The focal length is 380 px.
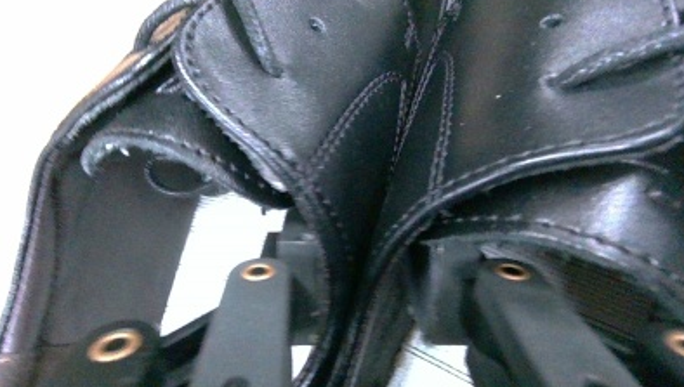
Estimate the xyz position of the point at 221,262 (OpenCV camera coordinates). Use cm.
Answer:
(-5.6, 3.2, 17.4)

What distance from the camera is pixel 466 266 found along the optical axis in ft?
0.249

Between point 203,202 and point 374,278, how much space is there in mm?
127

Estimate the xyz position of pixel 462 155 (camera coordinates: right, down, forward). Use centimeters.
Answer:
(2.3, -0.7, 7.2)

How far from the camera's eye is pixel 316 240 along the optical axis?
0.253 ft

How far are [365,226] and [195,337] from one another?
4.2cm

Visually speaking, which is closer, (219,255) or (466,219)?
(466,219)

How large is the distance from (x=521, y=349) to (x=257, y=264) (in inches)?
1.85

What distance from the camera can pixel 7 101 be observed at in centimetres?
23.2

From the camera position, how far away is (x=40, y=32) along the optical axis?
23.6 cm

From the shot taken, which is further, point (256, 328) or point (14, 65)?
point (14, 65)

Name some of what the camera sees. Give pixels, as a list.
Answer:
- stitched collars (374, 184)

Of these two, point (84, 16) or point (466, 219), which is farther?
point (84, 16)

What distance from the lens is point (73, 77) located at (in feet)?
0.726

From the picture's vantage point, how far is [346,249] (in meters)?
0.080

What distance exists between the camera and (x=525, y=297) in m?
0.066

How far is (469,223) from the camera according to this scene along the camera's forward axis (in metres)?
0.068
